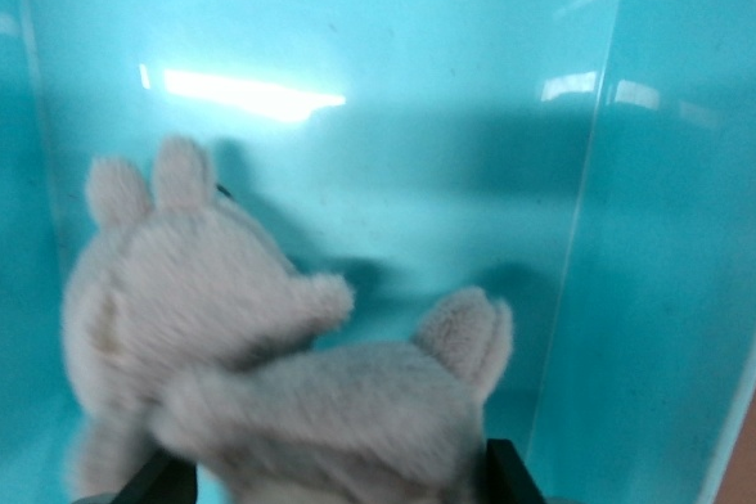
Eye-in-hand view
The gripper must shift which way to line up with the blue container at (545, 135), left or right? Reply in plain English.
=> Right, as far as I can tell.
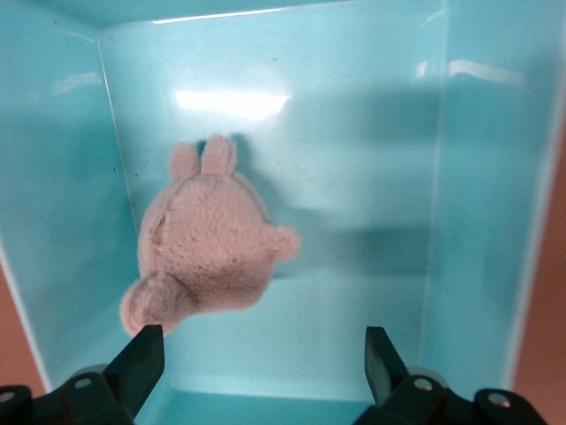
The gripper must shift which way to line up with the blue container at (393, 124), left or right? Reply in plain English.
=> Right, as far as I can tell.
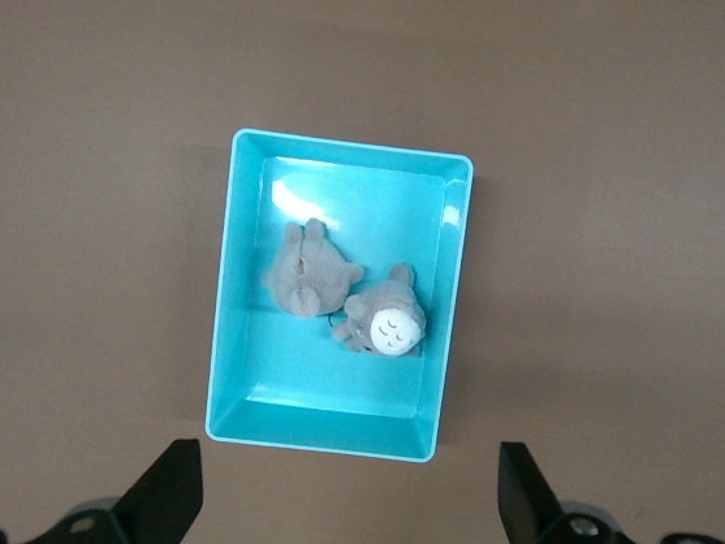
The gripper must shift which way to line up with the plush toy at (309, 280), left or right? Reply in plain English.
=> Left, as far as I can tell.
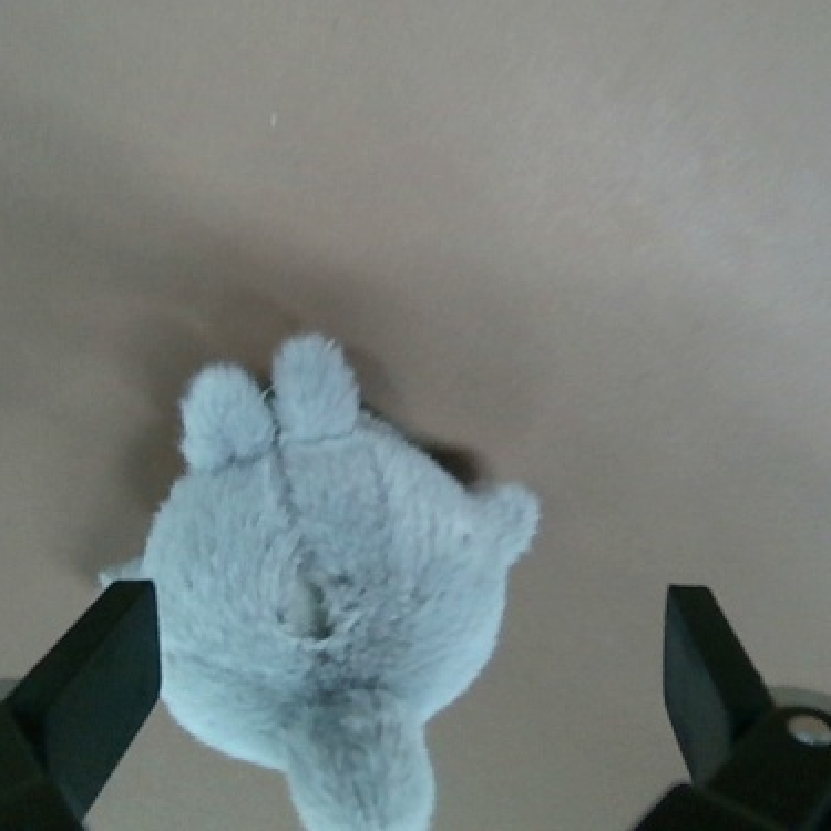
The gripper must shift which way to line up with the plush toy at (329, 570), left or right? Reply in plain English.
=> Left, as far as I can tell.
